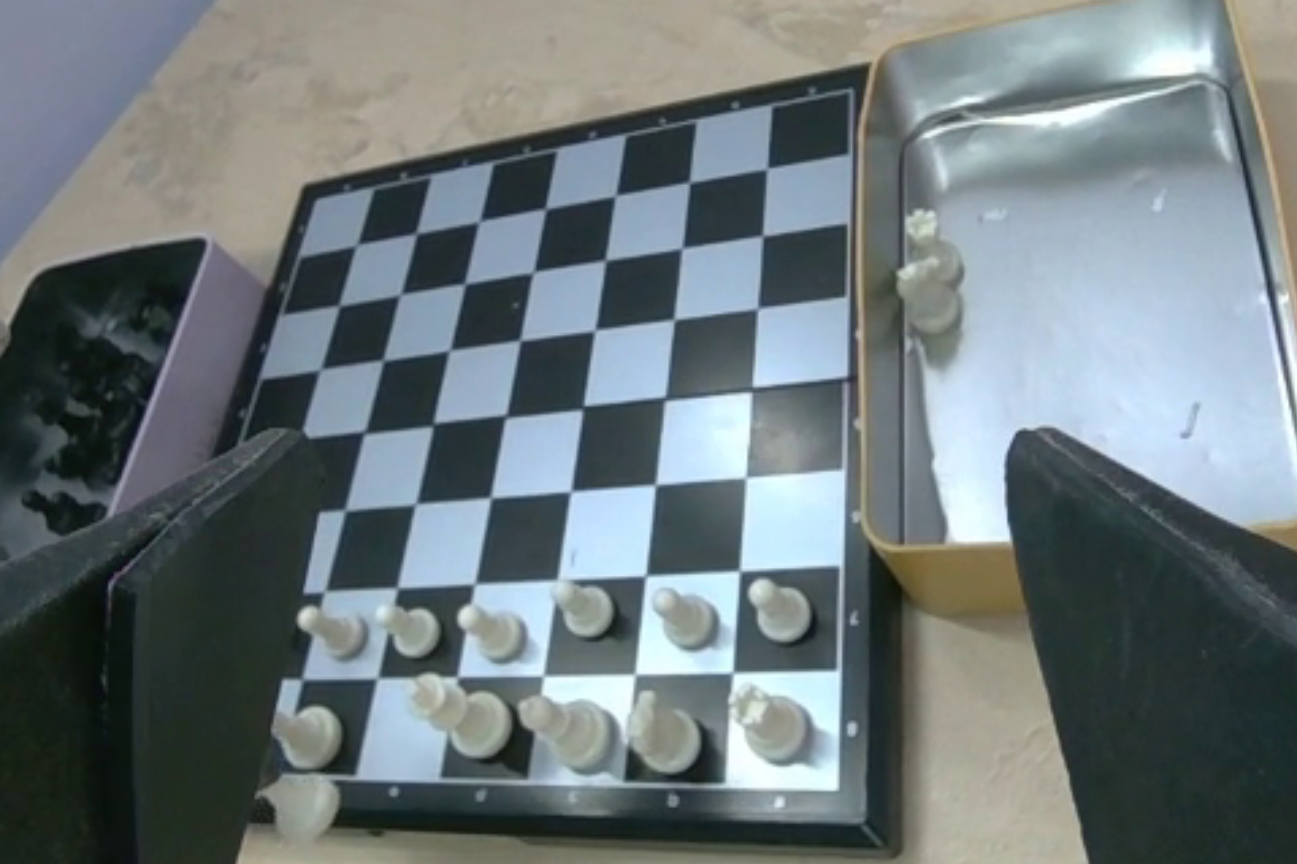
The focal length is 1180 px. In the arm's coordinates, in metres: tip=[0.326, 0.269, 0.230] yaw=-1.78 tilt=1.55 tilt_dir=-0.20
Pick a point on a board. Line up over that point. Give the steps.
Board: at (559, 339)
Going straight down, the gripper lands at: (994, 847)
Offset right in the image ≈ -0.125 m
Offset up in the image ≈ 0.185 m
Image right, in the arm's axes = (cos(yaw), sin(yaw)) = (cos(-1.78), sin(-1.78)) = (-0.208, -0.978)
Image up, in the arm's axes = (-sin(yaw), cos(yaw)) = (0.978, -0.208)
Move = offset right × image right + offset up × image up = -0.125 × (-0.208, -0.978) + 0.185 × (0.978, -0.208) = (0.207, 0.084) m
New position = tip + move = (0.326, 0.269) + (0.207, 0.084) = (0.533, 0.353) m
Distance to move = √(0.207² + 0.084²) = 0.223 m
Lined up before moving (within 0.02 m)? 0.223 ≥ 0.02, so no
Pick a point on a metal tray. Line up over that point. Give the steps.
Metal tray: at (1060, 125)
Going straight down, the gripper lands at: (994, 847)
Offset right in the image ≈ 0.065 m
Offset up in the image ≈ 0.233 m
Image right, in the arm's axes = (cos(yaw), sin(yaw)) = (cos(-1.78), sin(-1.78)) = (-0.208, -0.978)
Image up, in the arm's axes = (-sin(yaw), cos(yaw)) = (0.978, -0.208)
Move = offset right × image right + offset up × image up = 0.065 × (-0.208, -0.978) + 0.233 × (0.978, -0.208) = (0.214, -0.112) m
New position = tip + move = (0.326, 0.269) + (0.214, -0.112) = (0.540, 0.157) m
Distance to move = √(0.214² + (-0.112)²) = 0.242 m
Lined up before moving (within 0.02 m)? 0.242 ≥ 0.02, so no
